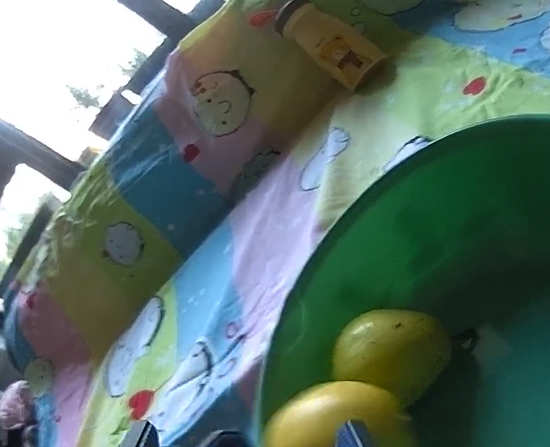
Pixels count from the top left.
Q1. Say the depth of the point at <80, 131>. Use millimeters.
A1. ~1294 mm

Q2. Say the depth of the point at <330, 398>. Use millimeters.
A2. ~148 mm

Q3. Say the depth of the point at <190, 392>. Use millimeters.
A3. ~360 mm

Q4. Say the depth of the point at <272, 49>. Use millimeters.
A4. ~541 mm

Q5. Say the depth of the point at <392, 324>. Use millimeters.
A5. ~191 mm

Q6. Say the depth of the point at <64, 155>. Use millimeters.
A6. ~1195 mm

